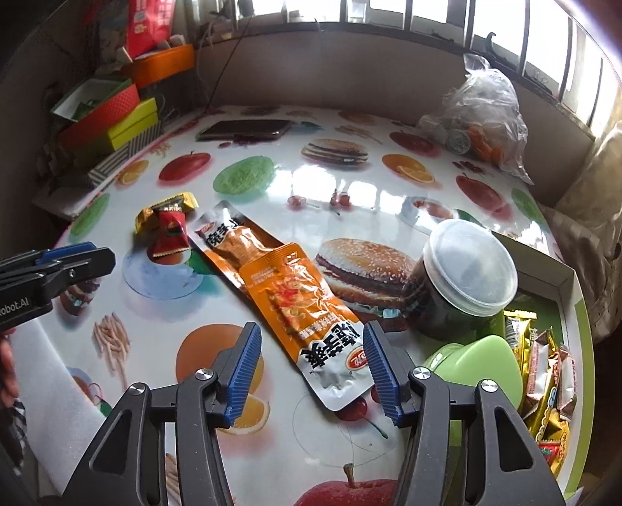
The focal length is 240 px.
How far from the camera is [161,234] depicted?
197mm

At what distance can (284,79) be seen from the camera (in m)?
0.438

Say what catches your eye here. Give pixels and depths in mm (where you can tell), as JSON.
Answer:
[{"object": "green inner wall", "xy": [552, 317]}, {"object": "clear plastic lid", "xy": [467, 273]}, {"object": "pale green lidded tub", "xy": [482, 366], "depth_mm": 78}, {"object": "knotted clear bag", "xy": [486, 113]}]

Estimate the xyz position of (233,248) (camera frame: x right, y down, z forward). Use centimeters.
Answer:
(-6.4, -1.4, 19.3)

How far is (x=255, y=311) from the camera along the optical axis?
16.7 centimetres

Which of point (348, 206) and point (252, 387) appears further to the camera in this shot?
point (348, 206)

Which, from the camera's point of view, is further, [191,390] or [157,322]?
[157,322]

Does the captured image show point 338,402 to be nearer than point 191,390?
No

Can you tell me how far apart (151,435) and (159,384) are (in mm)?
103

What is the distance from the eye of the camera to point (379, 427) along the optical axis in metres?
0.118

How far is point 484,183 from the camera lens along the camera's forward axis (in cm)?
28.7

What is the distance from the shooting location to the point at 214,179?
0.888 ft

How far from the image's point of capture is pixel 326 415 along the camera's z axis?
0.125m

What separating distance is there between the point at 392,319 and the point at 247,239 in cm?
13.2

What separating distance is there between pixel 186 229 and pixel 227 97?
1.600 feet

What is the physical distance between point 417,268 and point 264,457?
0.161 meters

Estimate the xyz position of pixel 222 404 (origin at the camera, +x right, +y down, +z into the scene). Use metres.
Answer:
(-0.030, 0.047, 0.068)

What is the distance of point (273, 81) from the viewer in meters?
0.447
